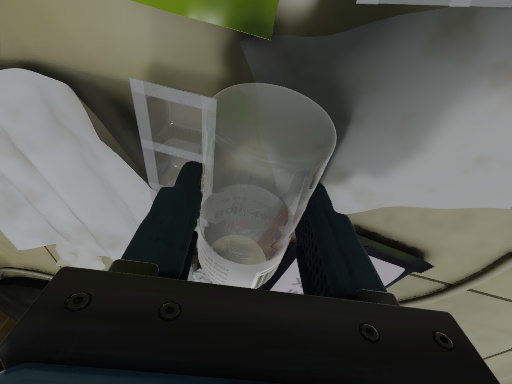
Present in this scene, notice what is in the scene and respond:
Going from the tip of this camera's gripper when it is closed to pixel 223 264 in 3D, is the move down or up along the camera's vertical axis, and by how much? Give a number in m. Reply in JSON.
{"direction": "down", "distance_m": 0.036}

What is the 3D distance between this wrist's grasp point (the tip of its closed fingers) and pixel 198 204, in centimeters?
4.6

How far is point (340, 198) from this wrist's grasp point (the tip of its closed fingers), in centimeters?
6.0

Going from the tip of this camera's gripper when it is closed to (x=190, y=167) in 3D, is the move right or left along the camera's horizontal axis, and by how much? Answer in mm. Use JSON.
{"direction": "left", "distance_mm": 29}

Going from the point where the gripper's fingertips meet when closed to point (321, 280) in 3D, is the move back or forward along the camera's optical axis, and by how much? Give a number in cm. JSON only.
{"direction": "back", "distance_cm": 4.7}

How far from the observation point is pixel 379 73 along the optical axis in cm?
12.2

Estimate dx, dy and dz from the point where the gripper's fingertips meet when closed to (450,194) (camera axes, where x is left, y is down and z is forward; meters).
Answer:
(-0.111, 0.000, 0.004)

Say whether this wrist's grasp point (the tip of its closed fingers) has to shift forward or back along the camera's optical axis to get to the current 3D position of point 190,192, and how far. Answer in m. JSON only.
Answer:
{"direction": "back", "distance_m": 0.037}

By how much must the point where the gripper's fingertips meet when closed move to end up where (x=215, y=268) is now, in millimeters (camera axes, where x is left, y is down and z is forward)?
(20, 40, -1)

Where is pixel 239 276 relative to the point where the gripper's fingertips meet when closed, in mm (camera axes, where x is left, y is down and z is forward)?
(6, 44, -3)

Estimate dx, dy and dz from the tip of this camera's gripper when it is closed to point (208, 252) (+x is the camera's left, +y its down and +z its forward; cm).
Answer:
(2.2, 3.0, -0.6)

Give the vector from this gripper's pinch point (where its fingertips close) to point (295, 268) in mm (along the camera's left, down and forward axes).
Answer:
(-34, 60, 71)

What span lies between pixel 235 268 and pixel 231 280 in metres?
0.015

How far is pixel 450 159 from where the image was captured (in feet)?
0.468

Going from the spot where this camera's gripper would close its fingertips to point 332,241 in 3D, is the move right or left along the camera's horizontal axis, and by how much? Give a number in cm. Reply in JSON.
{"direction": "right", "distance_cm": 3.1}

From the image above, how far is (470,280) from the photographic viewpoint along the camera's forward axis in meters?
0.201

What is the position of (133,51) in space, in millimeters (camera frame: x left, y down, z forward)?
(61, -70, 140)

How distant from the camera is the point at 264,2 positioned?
0.109 meters

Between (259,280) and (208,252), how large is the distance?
0.113 ft

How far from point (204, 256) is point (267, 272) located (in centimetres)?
3.6
